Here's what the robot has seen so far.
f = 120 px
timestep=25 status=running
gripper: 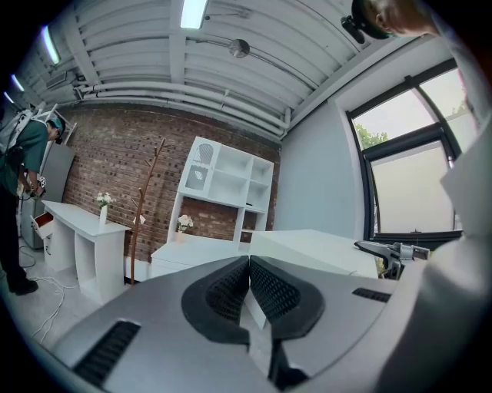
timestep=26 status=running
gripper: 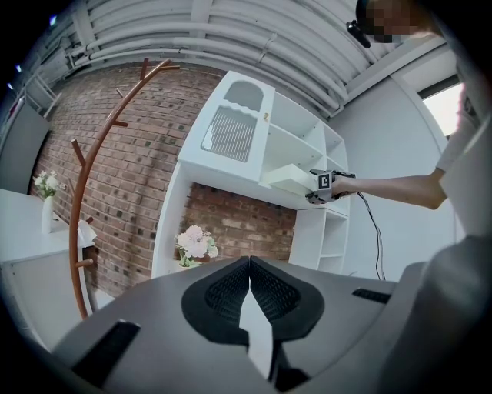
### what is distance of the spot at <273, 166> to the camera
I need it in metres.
0.78

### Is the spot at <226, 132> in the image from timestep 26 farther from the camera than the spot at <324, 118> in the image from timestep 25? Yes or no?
No

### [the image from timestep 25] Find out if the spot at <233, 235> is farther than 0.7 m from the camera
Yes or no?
Yes

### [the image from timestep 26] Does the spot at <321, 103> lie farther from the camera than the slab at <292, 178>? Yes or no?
Yes

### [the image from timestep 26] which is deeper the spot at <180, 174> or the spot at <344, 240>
spot at <344, 240>

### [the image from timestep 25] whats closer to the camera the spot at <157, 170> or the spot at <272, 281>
spot at <272, 281>

